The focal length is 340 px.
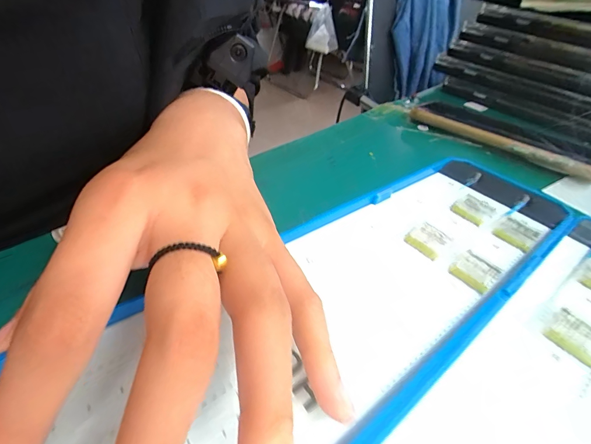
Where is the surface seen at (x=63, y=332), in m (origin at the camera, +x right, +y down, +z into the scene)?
(-0.054, 0.026, 0.074)

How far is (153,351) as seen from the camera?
74 millimetres

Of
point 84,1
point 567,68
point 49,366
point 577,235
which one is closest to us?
point 49,366

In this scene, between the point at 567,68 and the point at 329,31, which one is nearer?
the point at 567,68

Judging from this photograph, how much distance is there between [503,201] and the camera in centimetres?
24.6

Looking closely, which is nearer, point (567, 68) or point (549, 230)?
point (549, 230)

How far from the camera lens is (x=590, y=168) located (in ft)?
0.95

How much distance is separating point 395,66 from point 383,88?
62mm

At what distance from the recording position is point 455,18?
76.7 cm

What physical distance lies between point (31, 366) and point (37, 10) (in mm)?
160

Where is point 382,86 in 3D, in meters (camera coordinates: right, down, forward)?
(0.190, -0.301, 0.767)

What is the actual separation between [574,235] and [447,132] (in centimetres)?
16.2

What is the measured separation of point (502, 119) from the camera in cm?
45.2

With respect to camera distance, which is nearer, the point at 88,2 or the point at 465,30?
the point at 88,2

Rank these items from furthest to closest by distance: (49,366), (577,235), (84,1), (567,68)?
(567,68)
(577,235)
(84,1)
(49,366)

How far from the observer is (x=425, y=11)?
0.74 meters

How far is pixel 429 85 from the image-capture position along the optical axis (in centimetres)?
83.4

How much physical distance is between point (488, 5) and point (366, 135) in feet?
0.69

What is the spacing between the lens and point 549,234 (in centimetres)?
22.7

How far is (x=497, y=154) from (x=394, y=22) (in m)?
0.54

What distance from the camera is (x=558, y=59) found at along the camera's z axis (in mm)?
437

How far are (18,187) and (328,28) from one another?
2.55 meters

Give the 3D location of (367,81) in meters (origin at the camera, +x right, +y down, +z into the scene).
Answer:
(0.155, -0.307, 0.753)
